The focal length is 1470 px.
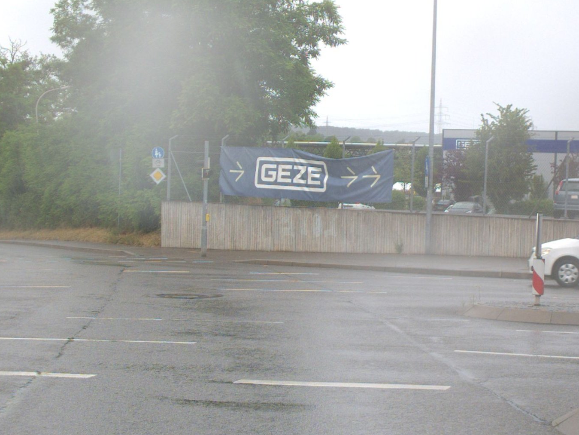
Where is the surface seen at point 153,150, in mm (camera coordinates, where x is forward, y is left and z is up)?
(54251, 5014, 2456)

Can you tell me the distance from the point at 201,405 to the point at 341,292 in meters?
14.8

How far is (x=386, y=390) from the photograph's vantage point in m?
12.0

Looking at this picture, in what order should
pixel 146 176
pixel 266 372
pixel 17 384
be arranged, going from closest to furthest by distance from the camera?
pixel 17 384 < pixel 266 372 < pixel 146 176

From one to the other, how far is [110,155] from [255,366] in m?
51.2

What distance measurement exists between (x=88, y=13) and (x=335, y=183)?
20471mm

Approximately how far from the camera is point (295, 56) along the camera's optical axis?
48.9 meters

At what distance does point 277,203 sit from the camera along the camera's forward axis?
44.5 m

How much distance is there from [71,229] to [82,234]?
3592mm

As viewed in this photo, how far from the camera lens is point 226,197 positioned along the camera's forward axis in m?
50.0

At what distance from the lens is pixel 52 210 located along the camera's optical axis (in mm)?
74225

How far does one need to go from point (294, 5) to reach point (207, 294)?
1146 inches

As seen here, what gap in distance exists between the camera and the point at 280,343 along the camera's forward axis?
15952 mm

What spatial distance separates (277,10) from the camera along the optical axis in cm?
4999

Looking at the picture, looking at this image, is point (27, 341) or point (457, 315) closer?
point (27, 341)

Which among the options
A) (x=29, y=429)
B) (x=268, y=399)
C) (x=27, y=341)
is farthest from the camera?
(x=27, y=341)

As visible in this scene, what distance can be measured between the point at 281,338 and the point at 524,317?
4.69 meters

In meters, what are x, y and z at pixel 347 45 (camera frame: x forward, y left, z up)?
(51.07, -2.00, 5.93)

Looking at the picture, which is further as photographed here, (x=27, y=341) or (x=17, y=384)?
(x=27, y=341)

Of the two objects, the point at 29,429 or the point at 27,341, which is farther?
the point at 27,341

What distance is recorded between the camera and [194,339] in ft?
54.3

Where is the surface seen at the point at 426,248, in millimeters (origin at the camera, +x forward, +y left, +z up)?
(40532, -3775, -856)

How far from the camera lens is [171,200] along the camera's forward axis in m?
49.7
